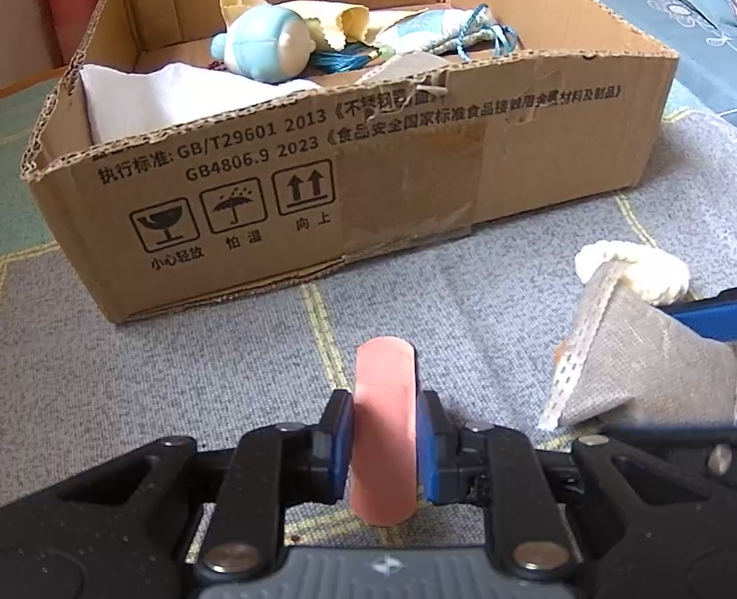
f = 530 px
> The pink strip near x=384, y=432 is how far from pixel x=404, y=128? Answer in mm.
~97 millimeters
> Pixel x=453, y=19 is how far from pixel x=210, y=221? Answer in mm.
~210 millimeters
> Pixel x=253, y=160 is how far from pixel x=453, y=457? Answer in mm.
~106 millimeters
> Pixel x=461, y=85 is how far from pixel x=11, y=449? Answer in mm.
~209 millimeters
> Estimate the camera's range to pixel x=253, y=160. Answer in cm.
About 15.8 centimeters from the camera.
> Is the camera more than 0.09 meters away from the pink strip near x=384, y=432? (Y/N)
Y.
